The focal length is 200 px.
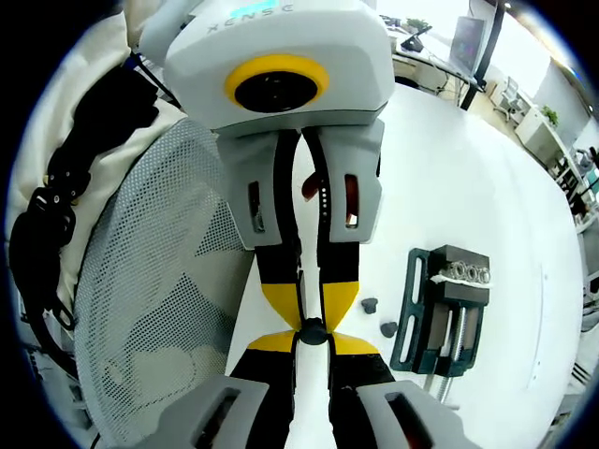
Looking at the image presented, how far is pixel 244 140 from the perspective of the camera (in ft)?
0.274

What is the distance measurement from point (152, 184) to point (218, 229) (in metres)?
0.107

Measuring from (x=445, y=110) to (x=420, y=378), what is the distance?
606mm

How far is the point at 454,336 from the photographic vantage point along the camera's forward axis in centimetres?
16.0

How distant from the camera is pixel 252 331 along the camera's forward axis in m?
0.203

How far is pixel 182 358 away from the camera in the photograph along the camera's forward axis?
0.170m

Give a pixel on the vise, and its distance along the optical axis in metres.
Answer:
[440, 319], 0.175 metres

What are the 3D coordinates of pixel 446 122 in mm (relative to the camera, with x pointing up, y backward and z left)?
(289, -338, -340)

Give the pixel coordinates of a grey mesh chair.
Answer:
(160, 271)

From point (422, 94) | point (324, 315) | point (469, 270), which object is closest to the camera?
point (324, 315)

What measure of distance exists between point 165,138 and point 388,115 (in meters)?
0.396

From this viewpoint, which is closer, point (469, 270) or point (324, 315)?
point (324, 315)

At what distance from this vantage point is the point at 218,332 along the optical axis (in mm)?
236

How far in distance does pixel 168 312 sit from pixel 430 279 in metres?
0.301

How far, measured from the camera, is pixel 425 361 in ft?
0.530

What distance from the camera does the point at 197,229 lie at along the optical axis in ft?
0.687

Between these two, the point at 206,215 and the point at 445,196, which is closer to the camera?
the point at 206,215

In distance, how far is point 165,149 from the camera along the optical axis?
0.456 feet

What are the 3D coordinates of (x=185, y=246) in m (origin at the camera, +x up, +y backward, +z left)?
(-0.009, -0.198, 0.143)
